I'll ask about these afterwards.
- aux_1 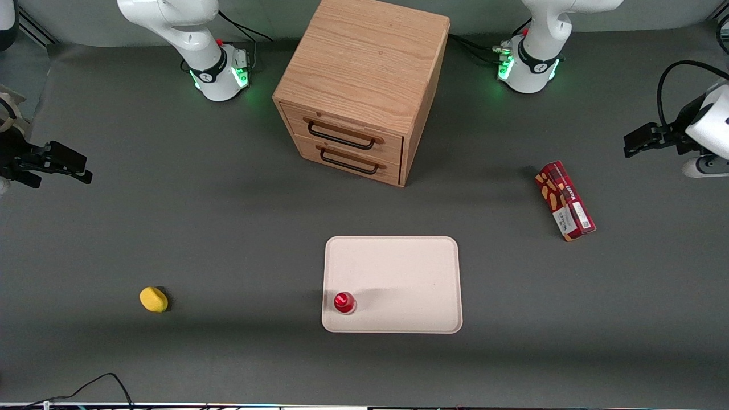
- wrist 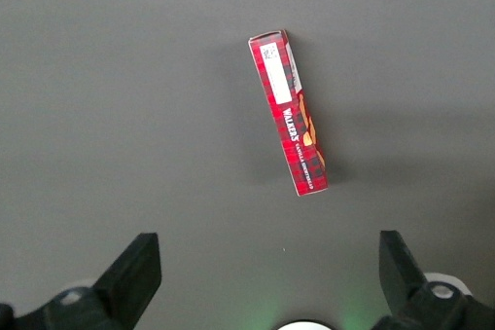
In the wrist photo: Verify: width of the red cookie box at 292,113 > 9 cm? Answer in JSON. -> {"value": false}
